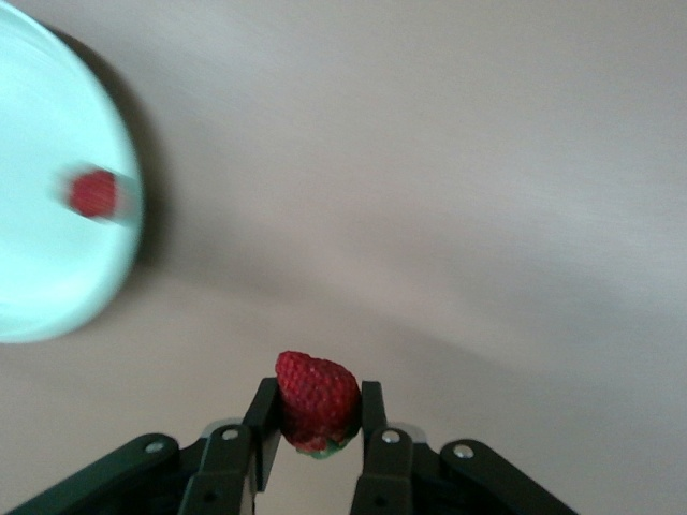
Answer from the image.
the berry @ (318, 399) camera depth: 139 millimeters
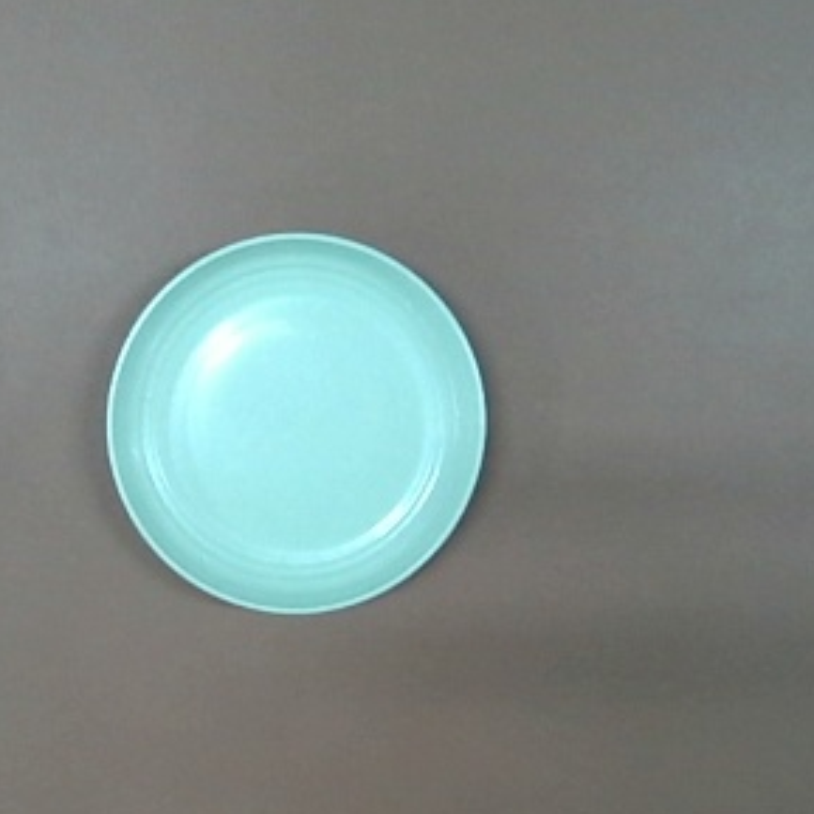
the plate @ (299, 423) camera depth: 594 millimeters
